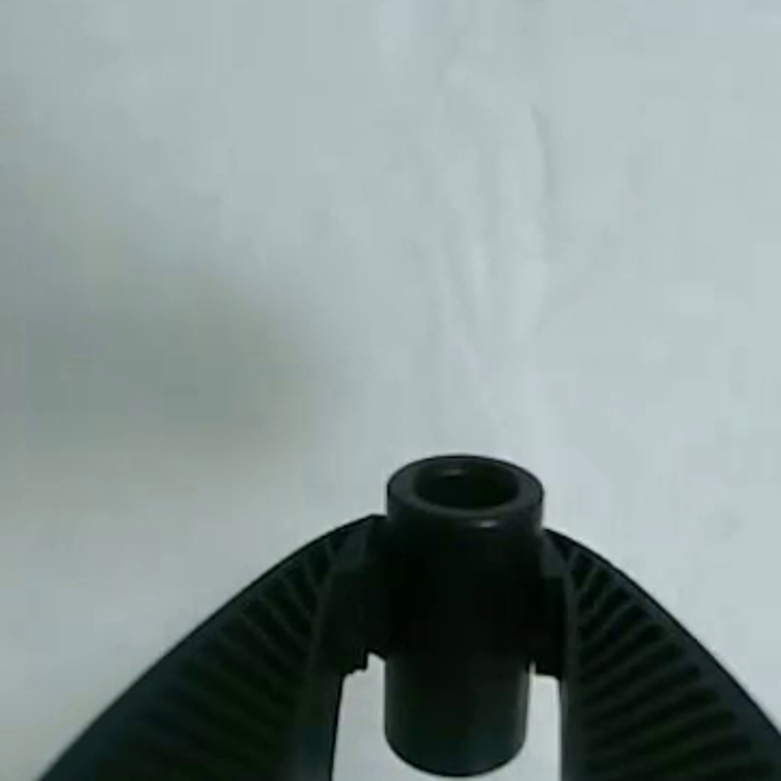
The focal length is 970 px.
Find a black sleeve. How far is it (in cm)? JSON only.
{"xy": [463, 631], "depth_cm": 12.5}
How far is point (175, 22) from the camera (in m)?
0.167
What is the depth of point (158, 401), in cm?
17.6
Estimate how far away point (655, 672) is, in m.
0.104
